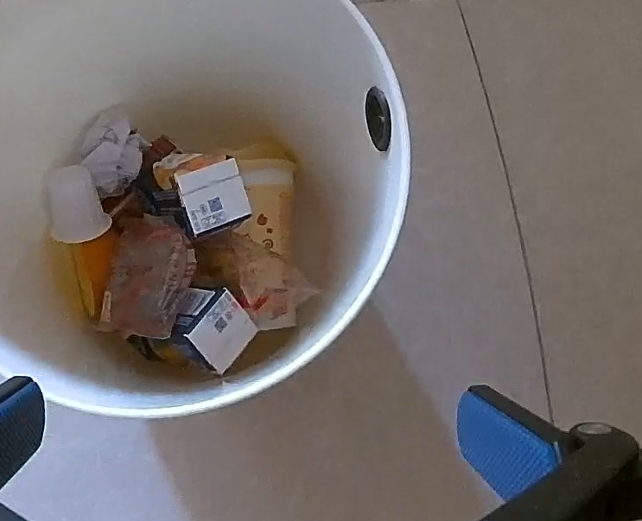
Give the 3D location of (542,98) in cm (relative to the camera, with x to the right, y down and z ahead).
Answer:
(20.0, -14.3, 53.1)

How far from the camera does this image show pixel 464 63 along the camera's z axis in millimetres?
533

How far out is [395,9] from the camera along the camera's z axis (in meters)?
0.54

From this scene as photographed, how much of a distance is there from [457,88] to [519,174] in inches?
3.62

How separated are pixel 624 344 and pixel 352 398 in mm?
244

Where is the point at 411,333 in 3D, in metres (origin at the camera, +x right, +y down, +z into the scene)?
(0.074, 0.060, 0.511)

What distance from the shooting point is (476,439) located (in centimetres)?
12.2

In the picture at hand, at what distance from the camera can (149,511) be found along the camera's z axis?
0.49 meters

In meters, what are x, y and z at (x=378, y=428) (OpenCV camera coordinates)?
(0.048, 0.136, 0.501)

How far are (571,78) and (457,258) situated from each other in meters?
0.20

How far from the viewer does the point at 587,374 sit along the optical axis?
1.663 ft

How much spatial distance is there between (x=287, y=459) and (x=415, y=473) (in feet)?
0.35

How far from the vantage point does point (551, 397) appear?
50.4 cm

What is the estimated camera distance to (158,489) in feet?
1.62

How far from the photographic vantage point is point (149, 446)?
497mm

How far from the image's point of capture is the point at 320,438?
49.9 cm

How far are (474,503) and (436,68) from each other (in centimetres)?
37.1

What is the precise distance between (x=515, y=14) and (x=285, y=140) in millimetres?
276
